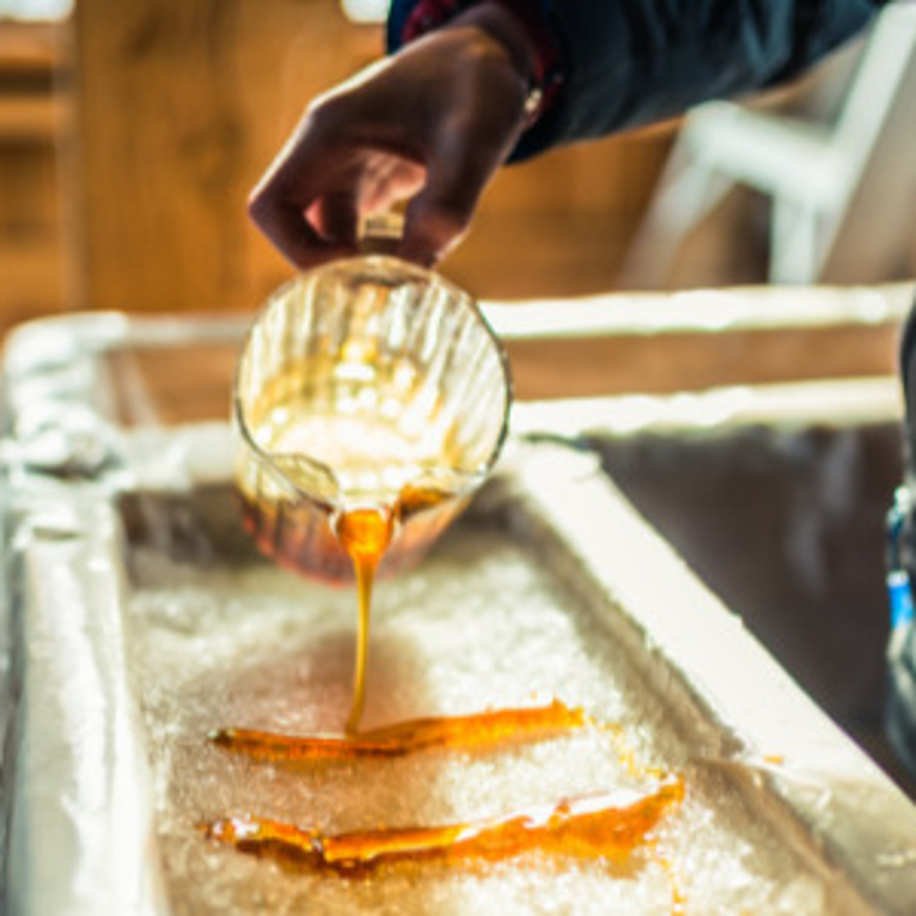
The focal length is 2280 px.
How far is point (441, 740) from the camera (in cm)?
73.9
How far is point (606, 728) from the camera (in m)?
0.75
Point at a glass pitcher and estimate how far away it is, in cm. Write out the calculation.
Pixel: (364, 413)
Edge pixels: (303, 572), (422, 270)
Size in the image = √((422 − 303)² + (572 − 270)²) = 325 px
Actual size ≈ 11.5 cm
Distance from the camera = focal length × actual size ÷ size in the image = 2280 × 11.5 ÷ 325 = 80.7 cm
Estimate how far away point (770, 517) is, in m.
1.07
